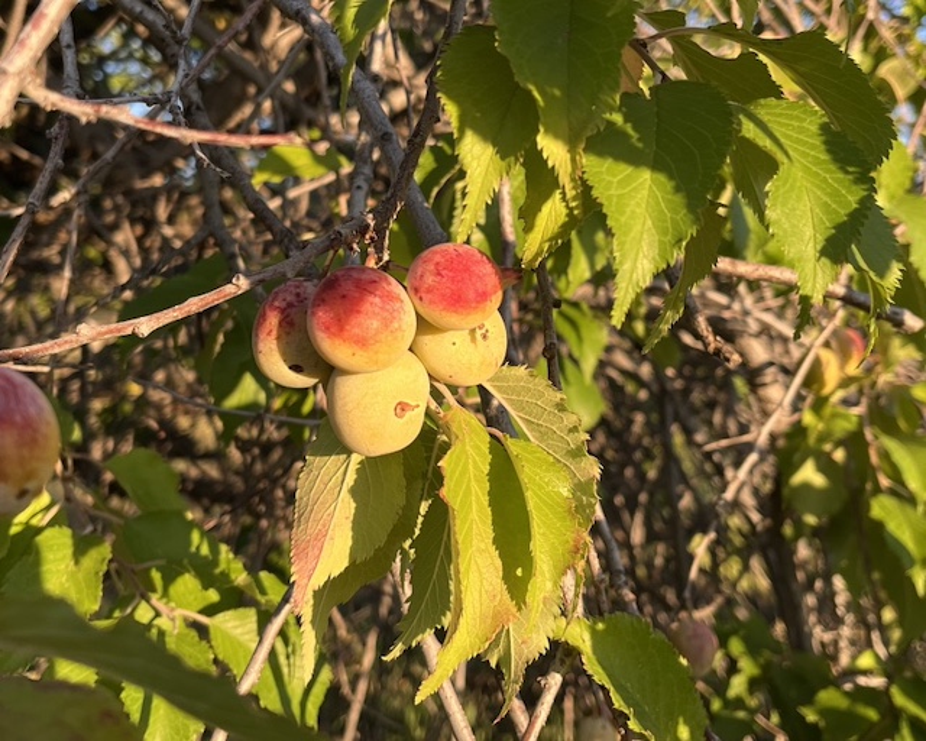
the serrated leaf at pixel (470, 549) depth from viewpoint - 28.2 cm
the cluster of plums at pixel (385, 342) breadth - 5.3 cm
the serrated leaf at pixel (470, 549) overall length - 6.0 cm
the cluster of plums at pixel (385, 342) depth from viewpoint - 28.3 cm
